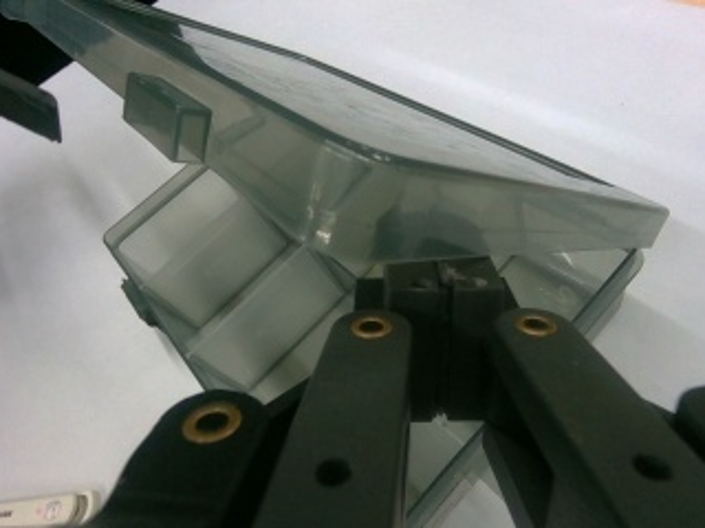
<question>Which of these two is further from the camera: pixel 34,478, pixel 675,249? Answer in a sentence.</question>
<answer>Pixel 34,478 is the farther one.</answer>
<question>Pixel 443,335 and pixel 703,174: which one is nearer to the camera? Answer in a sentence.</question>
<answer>That would be pixel 443,335.</answer>
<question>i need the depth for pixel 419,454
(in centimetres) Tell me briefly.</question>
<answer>17.0 cm.</answer>
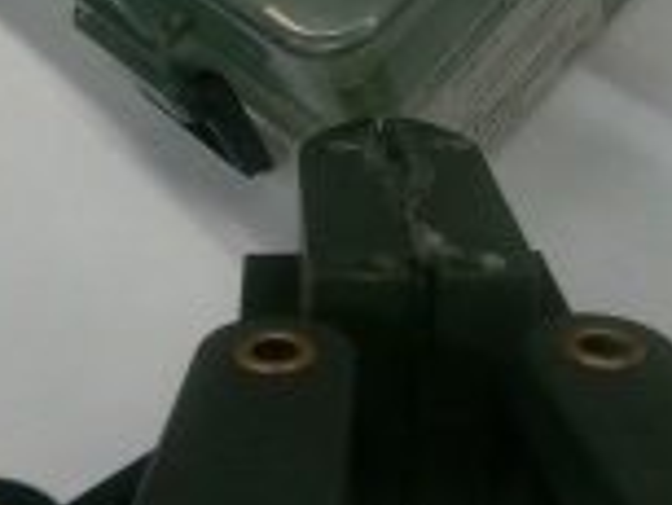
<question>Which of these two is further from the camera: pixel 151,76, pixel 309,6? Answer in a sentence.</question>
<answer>Pixel 151,76 is the farther one.</answer>
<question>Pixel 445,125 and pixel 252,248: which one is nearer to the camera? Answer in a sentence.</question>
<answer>That would be pixel 445,125.</answer>
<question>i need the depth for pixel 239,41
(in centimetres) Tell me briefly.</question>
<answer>10.7 cm.</answer>
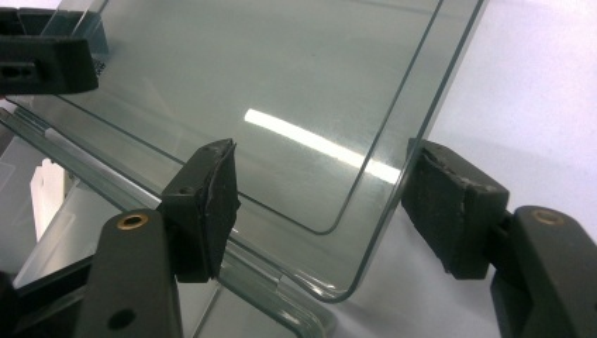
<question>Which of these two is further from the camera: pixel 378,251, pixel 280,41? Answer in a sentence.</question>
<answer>Pixel 280,41 is the farther one.</answer>
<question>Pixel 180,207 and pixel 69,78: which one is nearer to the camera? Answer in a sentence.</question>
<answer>That would be pixel 180,207.</answer>
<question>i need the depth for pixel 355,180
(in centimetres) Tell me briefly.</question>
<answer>11.7 cm.</answer>
